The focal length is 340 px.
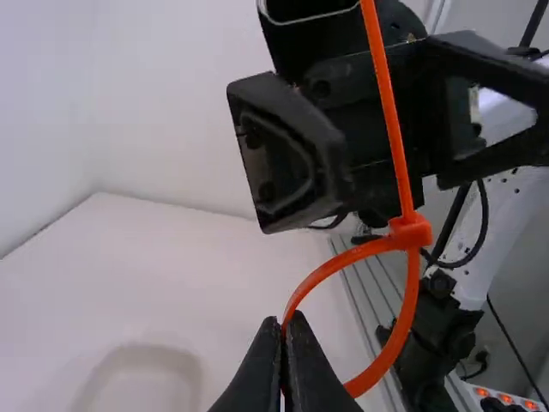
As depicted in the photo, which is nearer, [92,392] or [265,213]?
[265,213]

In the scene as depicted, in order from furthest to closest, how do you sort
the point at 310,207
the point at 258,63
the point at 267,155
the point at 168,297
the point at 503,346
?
the point at 503,346
the point at 258,63
the point at 168,297
the point at 267,155
the point at 310,207

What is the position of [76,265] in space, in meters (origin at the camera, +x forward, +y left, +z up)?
(0.632, 0.391, -0.107)

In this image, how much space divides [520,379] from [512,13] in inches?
50.00

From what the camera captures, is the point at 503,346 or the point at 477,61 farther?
the point at 503,346

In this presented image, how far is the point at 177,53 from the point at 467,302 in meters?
0.813

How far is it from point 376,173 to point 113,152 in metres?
0.926

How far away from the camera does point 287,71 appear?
15.9cm

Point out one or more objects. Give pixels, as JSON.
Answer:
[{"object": "looped cable tie", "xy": [395, 145]}]

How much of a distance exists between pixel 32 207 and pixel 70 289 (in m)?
0.247

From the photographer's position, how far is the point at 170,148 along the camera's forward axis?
3.017 feet

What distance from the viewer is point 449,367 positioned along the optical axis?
44.7 cm

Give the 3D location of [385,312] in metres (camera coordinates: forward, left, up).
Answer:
(0.649, -0.201, -0.199)

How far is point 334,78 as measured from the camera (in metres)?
0.145

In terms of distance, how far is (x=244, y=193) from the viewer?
974mm

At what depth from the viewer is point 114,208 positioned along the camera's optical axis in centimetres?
88.7

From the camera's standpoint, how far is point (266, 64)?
2.764 feet

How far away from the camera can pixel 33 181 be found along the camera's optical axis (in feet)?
2.249
